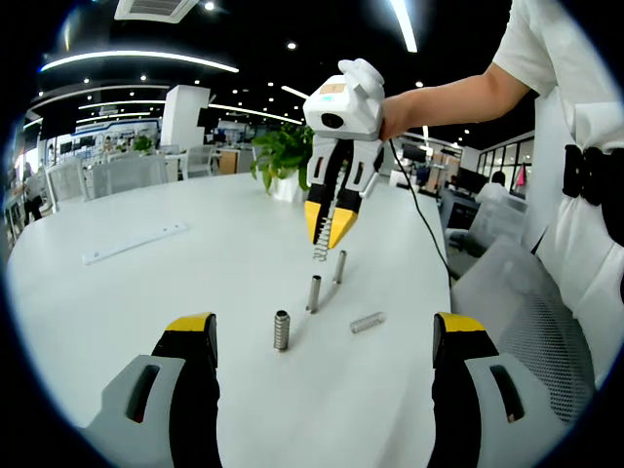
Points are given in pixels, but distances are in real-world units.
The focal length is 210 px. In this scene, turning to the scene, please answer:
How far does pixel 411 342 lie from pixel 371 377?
3.34 inches

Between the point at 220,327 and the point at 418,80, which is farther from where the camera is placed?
the point at 418,80

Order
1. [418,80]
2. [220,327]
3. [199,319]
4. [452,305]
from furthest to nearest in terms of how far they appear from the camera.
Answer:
[418,80], [452,305], [220,327], [199,319]

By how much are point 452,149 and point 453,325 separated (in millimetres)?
6791

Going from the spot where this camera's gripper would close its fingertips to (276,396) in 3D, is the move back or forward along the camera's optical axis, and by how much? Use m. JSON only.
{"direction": "forward", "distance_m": 0.031}

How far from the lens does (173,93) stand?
358.0cm

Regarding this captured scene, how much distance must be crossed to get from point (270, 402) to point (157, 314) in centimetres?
18.4

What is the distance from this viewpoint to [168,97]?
367.3 cm

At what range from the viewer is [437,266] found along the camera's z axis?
444mm

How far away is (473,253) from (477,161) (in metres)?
5.400

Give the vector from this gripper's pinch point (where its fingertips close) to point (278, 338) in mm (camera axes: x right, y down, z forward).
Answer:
(-48, 57, 77)

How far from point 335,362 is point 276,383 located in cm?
7.2

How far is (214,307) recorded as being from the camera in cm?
23.8

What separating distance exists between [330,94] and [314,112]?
24 millimetres

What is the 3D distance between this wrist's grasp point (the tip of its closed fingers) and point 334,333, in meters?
0.144

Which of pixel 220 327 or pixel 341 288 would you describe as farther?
pixel 341 288

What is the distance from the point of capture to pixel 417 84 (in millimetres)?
3164

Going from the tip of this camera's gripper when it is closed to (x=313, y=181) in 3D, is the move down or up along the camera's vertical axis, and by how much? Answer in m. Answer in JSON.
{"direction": "up", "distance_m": 0.114}

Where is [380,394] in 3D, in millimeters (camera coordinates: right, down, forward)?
(63, 173, 157)

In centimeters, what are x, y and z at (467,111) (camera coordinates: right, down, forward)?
(21.2, -16.9, 20.5)

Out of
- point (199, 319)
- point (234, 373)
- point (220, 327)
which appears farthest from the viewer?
point (220, 327)

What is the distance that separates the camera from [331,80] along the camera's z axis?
166 mm

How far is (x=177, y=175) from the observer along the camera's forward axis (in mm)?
2306

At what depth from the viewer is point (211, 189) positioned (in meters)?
0.790

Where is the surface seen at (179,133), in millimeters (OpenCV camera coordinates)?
(-3745, -2546, 4127)

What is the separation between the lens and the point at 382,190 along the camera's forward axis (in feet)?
4.587

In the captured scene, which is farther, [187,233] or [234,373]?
[187,233]
